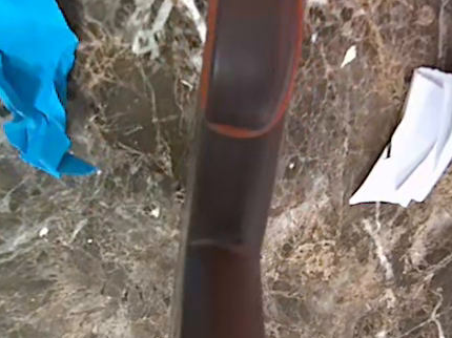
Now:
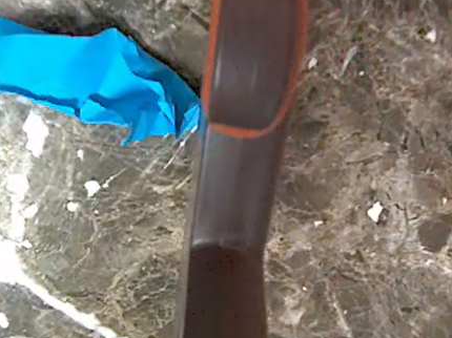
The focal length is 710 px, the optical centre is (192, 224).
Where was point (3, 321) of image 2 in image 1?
out of view
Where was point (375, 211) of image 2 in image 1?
out of view
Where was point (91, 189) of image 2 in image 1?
out of view
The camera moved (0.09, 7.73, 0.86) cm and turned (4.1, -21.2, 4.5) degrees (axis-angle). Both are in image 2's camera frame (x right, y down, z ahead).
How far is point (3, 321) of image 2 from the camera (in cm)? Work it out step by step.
Same point in image 1: out of view, so can't triangulate
Depth by eye: about 28.8 cm
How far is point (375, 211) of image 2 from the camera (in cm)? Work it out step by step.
Same point in image 1: out of view, so can't triangulate
Depth by eye: about 28.8 cm
